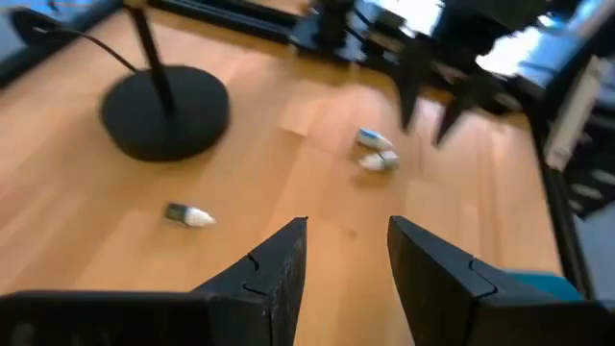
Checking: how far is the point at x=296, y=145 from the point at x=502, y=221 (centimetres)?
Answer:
27.1 centimetres
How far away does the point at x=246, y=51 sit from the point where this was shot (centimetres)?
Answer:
50.7 centimetres
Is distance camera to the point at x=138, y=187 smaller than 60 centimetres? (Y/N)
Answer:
Y
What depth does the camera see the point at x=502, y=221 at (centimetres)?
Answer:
37.8 centimetres
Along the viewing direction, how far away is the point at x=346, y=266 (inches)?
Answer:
12.7 inches
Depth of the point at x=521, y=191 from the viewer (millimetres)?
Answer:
409 millimetres
